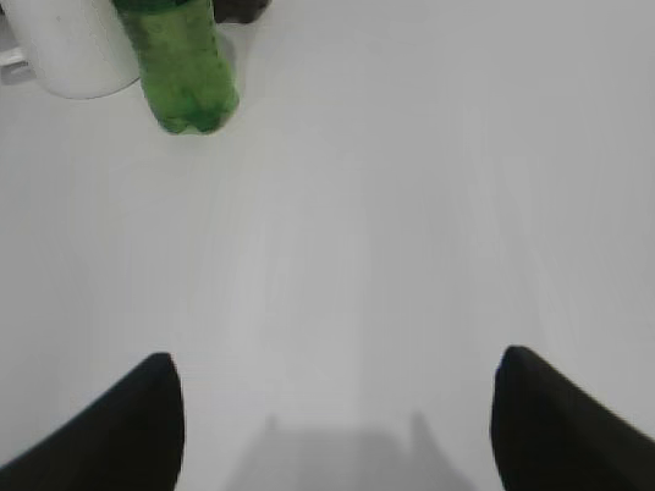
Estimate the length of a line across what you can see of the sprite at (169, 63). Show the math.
Physical size ≈ 5.0 cm
Edge pixels: (139, 73), (219, 49)
Apparent size = √((219 - 139)² + (73 - 49)²) = 84 px
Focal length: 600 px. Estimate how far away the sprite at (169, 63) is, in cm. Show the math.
Depth = focal length × physical size / apparent size = 600 × 5.0 / 84 = 35.7 cm
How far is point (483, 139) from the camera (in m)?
0.379
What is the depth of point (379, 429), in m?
0.278
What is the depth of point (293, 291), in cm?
32.4
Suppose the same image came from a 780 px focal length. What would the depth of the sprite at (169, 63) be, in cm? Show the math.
Depth = focal length × physical size / apparent size = 780 × 5.0 / 84 = 46.4 cm
